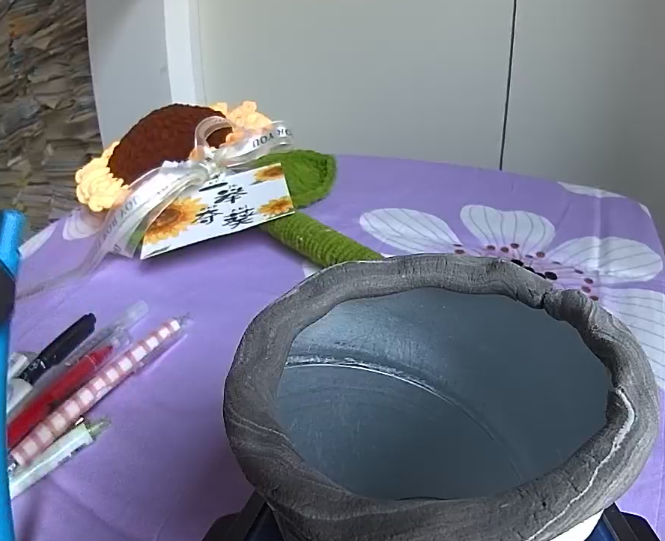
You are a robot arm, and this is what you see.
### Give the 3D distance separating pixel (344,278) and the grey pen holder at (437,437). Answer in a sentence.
The 3D distance between pixel (344,278) and the grey pen holder at (437,437) comes to 5.3 cm.

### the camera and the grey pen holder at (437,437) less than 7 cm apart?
No

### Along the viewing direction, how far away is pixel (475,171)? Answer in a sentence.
In camera coordinates, pixel (475,171) has a depth of 44.1 cm.

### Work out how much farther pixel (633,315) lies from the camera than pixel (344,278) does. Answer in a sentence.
Pixel (633,315) is more remote from the camera than pixel (344,278) by 12.9 cm.

